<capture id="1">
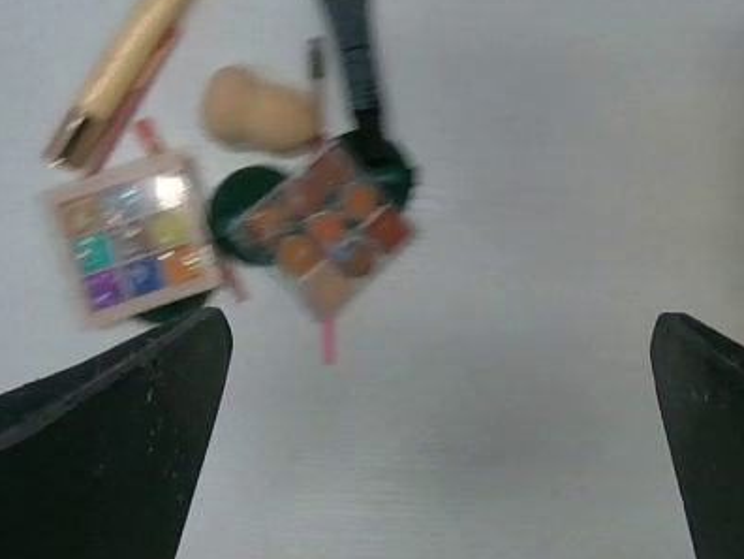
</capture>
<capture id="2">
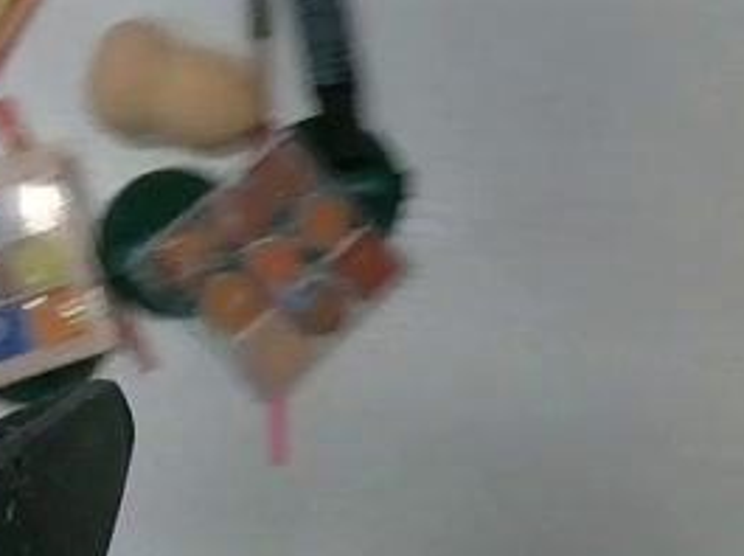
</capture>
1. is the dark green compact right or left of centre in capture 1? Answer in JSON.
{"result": "left"}
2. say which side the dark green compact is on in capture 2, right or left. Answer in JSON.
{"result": "left"}
